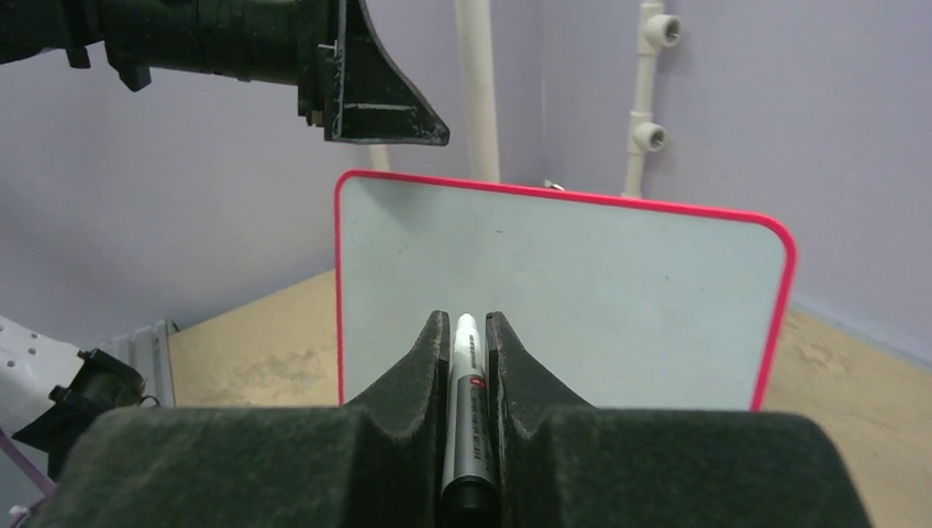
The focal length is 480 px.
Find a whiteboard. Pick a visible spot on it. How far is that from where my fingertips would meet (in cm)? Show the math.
Where the fingertips would meet: at (468, 355), depth ≈ 14.8 cm
Whiteboard: at (635, 286), depth ≈ 31.2 cm
Ahead = object depth - fingertip depth = 31.2 - 14.8 = 16.4 cm
Right of the fingertips ≈ 10.7 cm
Down from the fingertips ≈ -1.6 cm
Distance = √(ahead² + right² + down²) = √(16.4² + 10.7² + (-1.6)²) = 19.6 cm
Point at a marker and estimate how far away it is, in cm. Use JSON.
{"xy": [470, 488], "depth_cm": 7.7}
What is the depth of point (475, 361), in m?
0.123
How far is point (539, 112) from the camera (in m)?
0.937
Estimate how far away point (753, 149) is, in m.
0.616
